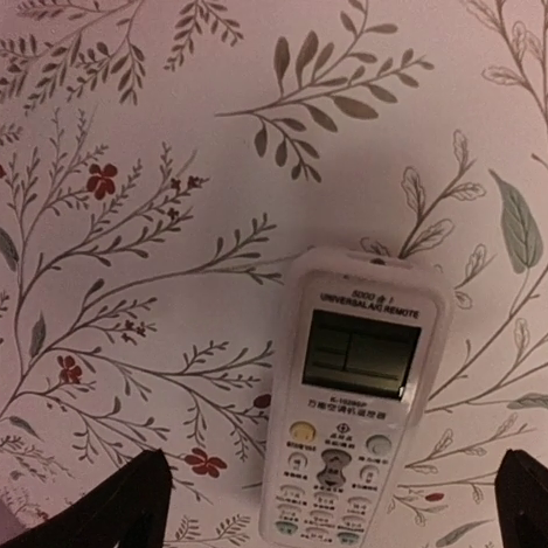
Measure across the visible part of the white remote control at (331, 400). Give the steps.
Actual span ≈ 4.7 cm
Edge pixels: (273, 391), (421, 415)
Span in the image = √((421 - 273)² + (415 - 391)²) = 150 px
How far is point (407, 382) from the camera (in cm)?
11.4
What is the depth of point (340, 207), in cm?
12.3
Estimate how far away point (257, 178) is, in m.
0.12
